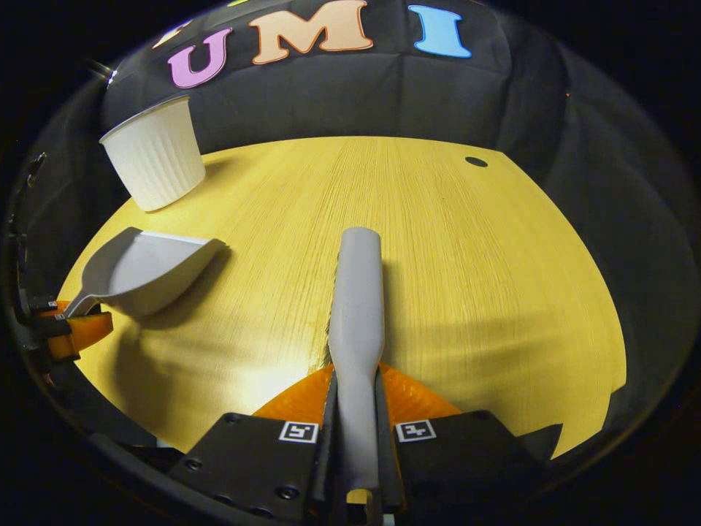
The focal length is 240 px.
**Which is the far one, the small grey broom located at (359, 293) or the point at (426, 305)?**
The point at (426, 305) is farther.

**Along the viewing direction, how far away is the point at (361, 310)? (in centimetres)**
I'd say 12.5 centimetres.

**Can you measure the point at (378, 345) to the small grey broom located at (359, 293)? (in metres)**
It comes to 0.035 metres.

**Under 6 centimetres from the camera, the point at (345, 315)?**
No.

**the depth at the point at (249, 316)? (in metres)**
Its depth is about 0.197 metres.

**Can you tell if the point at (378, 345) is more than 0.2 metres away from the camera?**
No.

